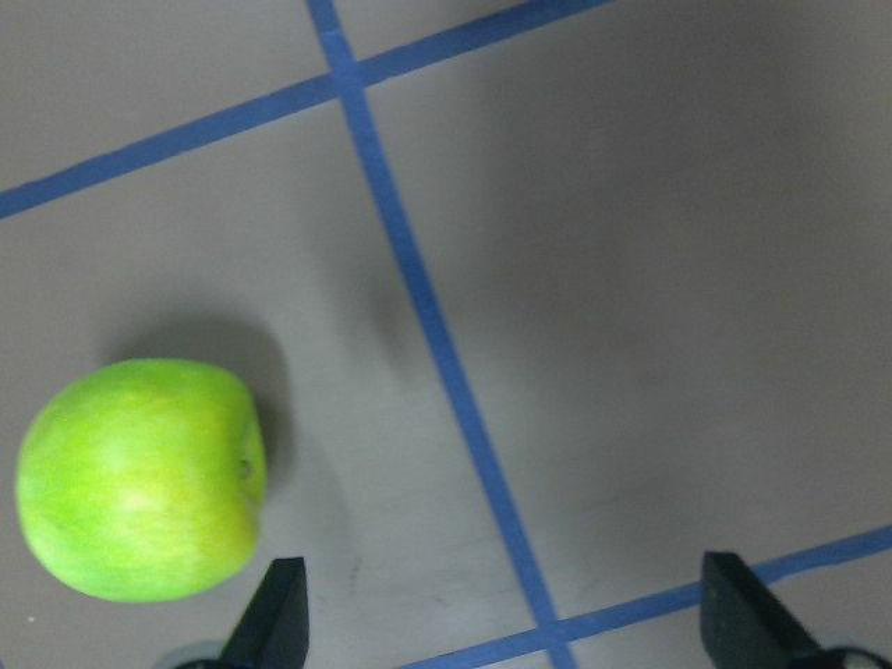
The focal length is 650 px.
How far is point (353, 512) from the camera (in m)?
0.263
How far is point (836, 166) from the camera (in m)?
0.238
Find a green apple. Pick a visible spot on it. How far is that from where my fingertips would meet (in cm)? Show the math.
Where the fingertips would meet: at (499, 568), depth ≈ 16.0 cm
Green apple: at (141, 481), depth ≈ 20.0 cm
Forward = object depth − fingertip depth = 20.0 − 16.0 = 4.0 cm
Right of the fingertips ≈ -10.8 cm
Down from the fingertips ≈ -1.3 cm
Distance = √(forward² + right² + down²) = √(4.0² + (-10.8)² + (-1.3)²) = 11.6 cm
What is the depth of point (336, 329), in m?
0.253
